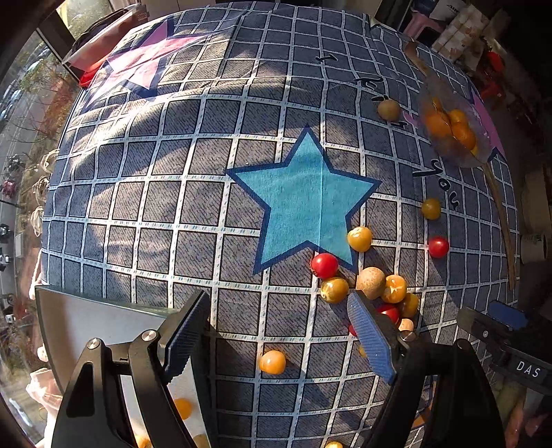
### Give me the range from the camera to the spot at pixel [368, 118]. Answer in mm. Number only.
189

### The spot at pixel [189, 150] — depth, in mm? Number only.
172

### Along the viewing direction, how far away is the spot at pixel [421, 124], in mm? Number only.
191

